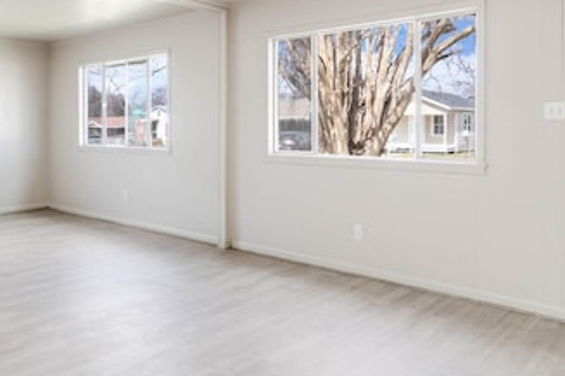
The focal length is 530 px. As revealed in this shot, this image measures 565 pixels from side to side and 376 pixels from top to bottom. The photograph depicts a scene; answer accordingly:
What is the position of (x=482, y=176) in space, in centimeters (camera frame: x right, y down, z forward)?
(141, -10, 401)

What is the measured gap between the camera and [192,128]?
19.1ft

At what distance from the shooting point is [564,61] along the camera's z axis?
361 cm

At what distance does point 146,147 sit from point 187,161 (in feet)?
2.75

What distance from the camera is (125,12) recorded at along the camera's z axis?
5580 mm

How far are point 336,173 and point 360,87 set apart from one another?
0.81m

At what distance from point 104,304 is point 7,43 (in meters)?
5.06

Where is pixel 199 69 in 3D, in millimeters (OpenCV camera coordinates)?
(-918, -1306, 5673)

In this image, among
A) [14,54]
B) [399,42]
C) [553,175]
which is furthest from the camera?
[14,54]

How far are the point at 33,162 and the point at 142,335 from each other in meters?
5.32

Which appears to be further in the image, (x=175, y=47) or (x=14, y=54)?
(x=14, y=54)

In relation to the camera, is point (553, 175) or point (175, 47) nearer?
point (553, 175)

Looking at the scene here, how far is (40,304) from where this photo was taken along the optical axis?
3673 millimetres

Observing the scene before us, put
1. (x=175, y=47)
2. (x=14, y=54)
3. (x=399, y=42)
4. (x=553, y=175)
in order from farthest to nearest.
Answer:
(x=14, y=54) → (x=175, y=47) → (x=399, y=42) → (x=553, y=175)

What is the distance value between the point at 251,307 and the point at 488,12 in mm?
2674

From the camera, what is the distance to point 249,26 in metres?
5.20

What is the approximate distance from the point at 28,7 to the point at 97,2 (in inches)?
32.7

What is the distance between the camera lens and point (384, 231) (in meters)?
4.50

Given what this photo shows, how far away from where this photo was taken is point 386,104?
4596 millimetres

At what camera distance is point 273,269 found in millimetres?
4769

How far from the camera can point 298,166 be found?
500cm

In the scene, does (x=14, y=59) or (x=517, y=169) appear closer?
(x=517, y=169)

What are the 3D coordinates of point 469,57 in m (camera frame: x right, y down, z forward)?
(1.38, -0.99, 4.08)
